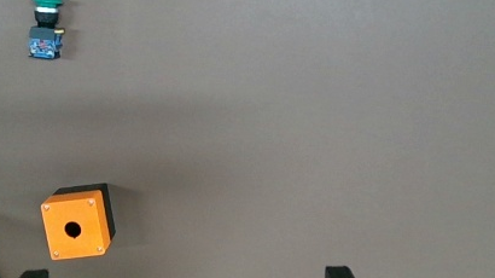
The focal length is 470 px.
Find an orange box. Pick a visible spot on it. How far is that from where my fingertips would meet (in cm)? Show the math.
Where the fingertips would meet: pixel (188, 276), depth ≈ 16.4 cm
Orange box: pixel (77, 218), depth ≈ 60.0 cm
Forward = object depth − fingertip depth = 60.0 − 16.4 = 43.6 cm
Right of the fingertips ≈ -17.1 cm
Down from the fingertips ≈ 8.5 cm
Straight-line distance = √(forward² + right² + down²) = √(43.6² + (-17.1)² + 8.5²) = 47.6 cm
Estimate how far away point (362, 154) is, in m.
0.64
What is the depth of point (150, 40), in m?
0.62
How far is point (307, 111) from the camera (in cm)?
63.6
